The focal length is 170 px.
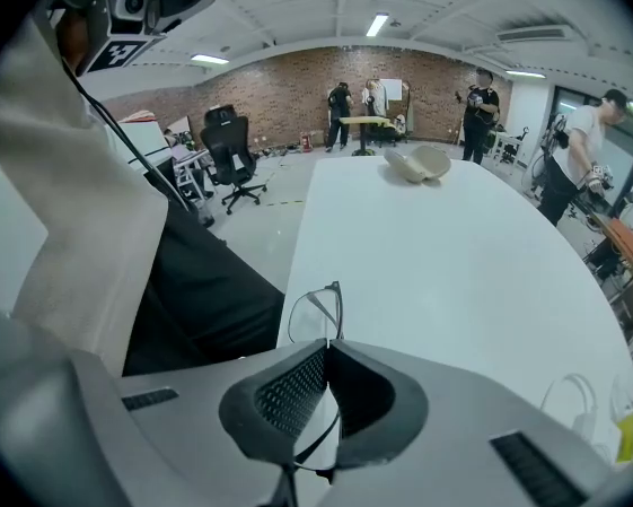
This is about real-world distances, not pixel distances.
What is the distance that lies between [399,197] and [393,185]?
0.053m

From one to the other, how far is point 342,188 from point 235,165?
1850 millimetres

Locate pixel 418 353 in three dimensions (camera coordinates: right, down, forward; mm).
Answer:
(91, 92, 126)

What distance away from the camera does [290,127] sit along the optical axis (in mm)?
3936

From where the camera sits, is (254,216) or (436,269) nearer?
(436,269)

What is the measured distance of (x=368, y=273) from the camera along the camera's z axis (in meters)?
0.197

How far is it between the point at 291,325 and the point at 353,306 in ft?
0.221

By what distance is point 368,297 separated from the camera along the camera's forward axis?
0.175 meters

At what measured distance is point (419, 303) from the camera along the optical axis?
6.28 inches

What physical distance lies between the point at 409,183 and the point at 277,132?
502.1 cm

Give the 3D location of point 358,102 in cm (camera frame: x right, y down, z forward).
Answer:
(94.2, -364.4, 323.3)

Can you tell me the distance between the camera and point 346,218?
0.279 metres

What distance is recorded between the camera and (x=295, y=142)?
165.21 inches

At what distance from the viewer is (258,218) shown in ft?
6.056

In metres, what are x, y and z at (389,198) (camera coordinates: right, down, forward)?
(0.143, -0.110, 0.309)

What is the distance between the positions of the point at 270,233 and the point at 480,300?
1.635 metres

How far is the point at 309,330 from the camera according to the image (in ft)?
0.526

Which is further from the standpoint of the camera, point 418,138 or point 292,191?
point 418,138

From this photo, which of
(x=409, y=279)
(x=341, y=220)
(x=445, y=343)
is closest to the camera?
(x=445, y=343)

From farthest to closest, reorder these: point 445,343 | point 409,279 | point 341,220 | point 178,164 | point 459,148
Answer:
1. point 459,148
2. point 178,164
3. point 341,220
4. point 409,279
5. point 445,343

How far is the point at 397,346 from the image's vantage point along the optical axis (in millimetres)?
135

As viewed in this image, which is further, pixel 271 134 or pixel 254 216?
pixel 271 134

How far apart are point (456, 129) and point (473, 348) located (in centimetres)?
606.3
